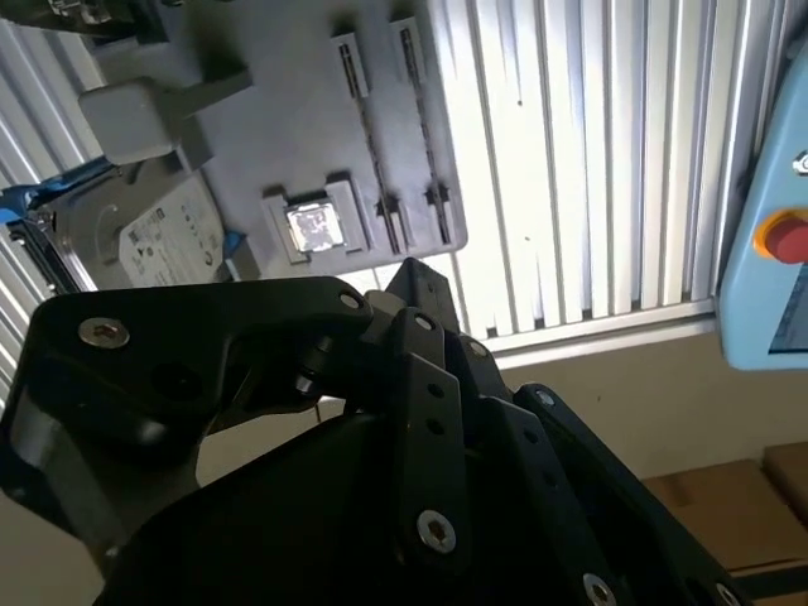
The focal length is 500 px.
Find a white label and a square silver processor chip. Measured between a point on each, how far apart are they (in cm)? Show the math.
White label: pixel (169, 246), depth ~ 28.9 cm
Square silver processor chip: pixel (316, 227), depth ~ 35.2 cm
Offset in the image plane ~ 7.7 cm
Depth offset = 35.2 - 28.9 = 6.3 cm
Straight-line distance = sqrt(offset in the image plane**2 + depth offset**2) = sqrt(7.7**2 + 6.3**2) = 9.9 cm
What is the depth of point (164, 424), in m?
0.066
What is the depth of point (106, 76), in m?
0.314
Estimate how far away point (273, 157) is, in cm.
33.7
